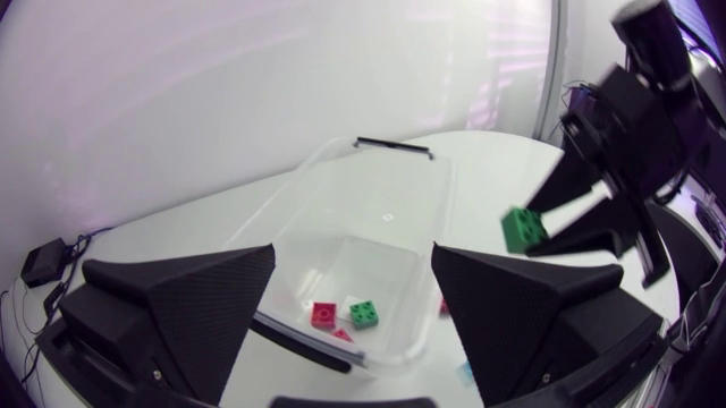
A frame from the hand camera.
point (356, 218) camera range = 44.9 cm
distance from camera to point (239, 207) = 53.3 cm
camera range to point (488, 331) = 6.5 cm
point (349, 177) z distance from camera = 40.0 cm
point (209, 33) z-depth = 40.5 cm
